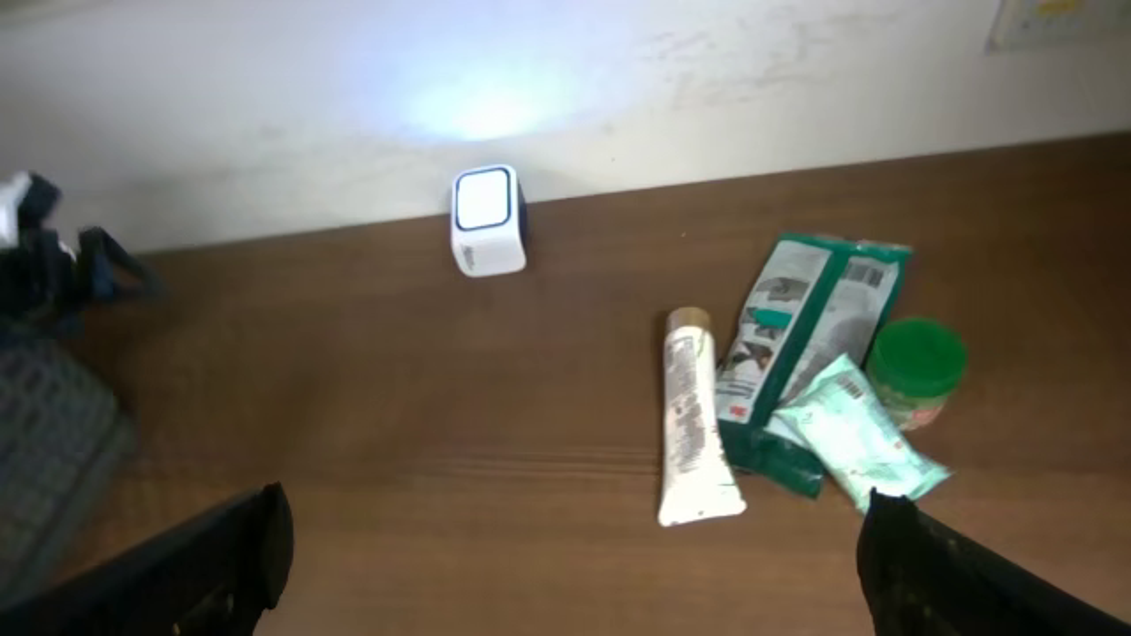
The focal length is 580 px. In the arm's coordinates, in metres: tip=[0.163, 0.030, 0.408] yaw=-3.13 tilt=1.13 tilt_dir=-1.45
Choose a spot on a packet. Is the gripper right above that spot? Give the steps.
Packet: at (834, 414)
Going straight down, the gripper lands: below the image
Gap right in the image ≈ 0.149 m
Gap up in the image ≈ 0.207 m
Image right, in the arm's axes = (cos(yaw), sin(yaw)) = (cos(-3.13), sin(-3.13)) = (-1.000, -0.012)
Image up, in the arm's axes = (-sin(yaw), cos(yaw)) = (0.012, -1.000)
Move = gap right × image right + gap up × image up = 0.149 × (-1.000, -0.012) + 0.207 × (0.012, -1.000) = (-0.147, -0.209) m
Target = tip + move = (0.163, 0.030) + (-0.147, -0.209) = (0.016, -0.179) m
Distance to move = √((-0.147)² + (-0.209)²) = 0.256 m
Lined up (within 0.02 m)? 0.256 ≥ 0.02, so no
